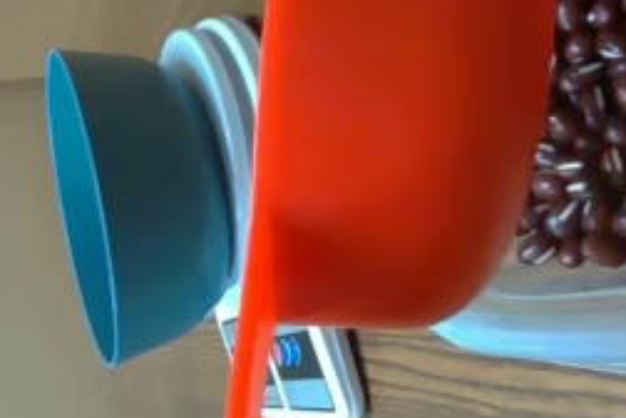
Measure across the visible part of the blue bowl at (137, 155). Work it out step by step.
Actual size ≈ 14.1 cm
Opposite edges: (117, 57), (170, 340)
Size in pixels = √((170 - 117)² + (340 - 57)²) = 288 px
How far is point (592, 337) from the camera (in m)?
0.120
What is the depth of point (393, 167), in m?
0.086
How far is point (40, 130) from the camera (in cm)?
120.2
